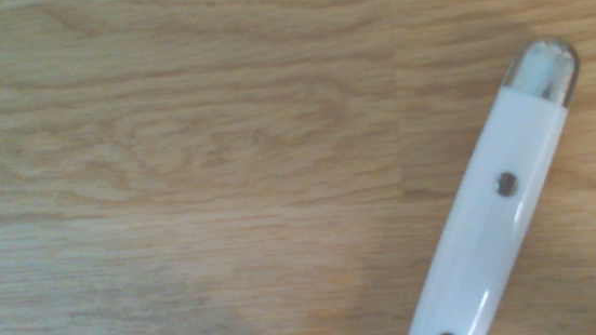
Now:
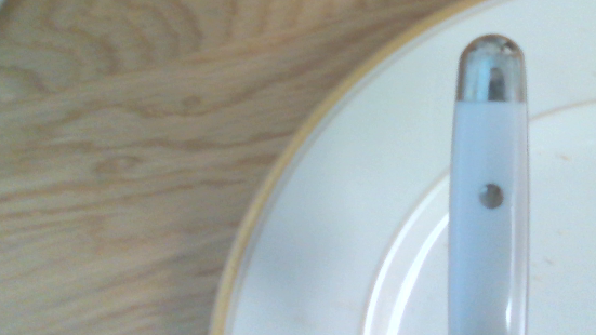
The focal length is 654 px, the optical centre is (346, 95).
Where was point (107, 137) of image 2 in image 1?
out of view
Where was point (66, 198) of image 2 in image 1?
out of view
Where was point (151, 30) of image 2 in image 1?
out of view
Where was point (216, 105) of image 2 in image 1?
out of view
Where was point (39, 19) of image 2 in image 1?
out of view
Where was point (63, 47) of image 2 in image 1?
out of view
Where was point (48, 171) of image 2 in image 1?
out of view
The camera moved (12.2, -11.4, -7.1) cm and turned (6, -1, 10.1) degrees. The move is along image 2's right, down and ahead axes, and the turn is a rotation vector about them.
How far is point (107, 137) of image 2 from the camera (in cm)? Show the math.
Same point in image 1: out of view, so can't triangulate
Depth by eye ≈ 22.7 cm
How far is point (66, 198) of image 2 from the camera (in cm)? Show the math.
Same point in image 1: out of view, so can't triangulate
Depth by eye ≈ 22.7 cm
